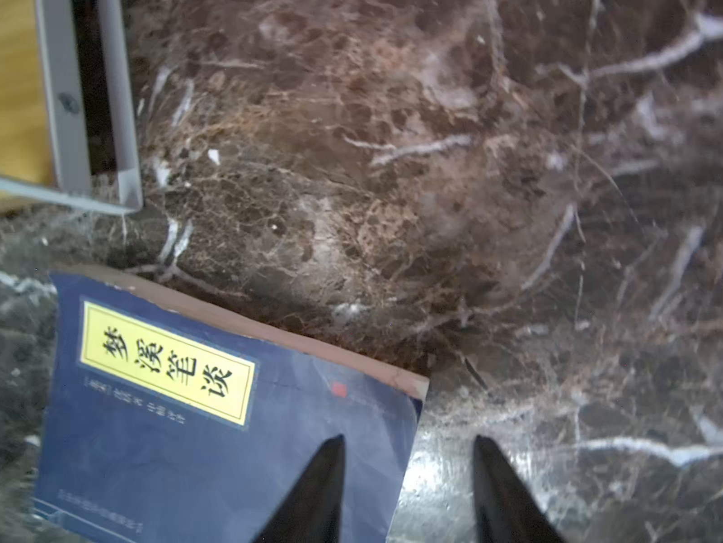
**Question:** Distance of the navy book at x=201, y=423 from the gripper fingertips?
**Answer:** Approximately 11.2 cm.

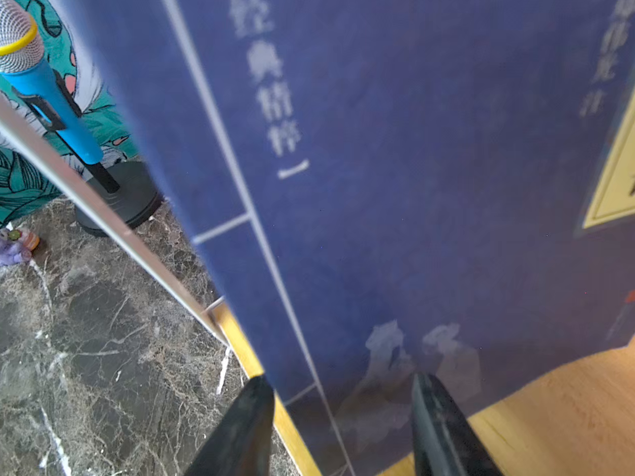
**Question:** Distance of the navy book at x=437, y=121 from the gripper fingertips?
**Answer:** Approximately 7.5 cm.

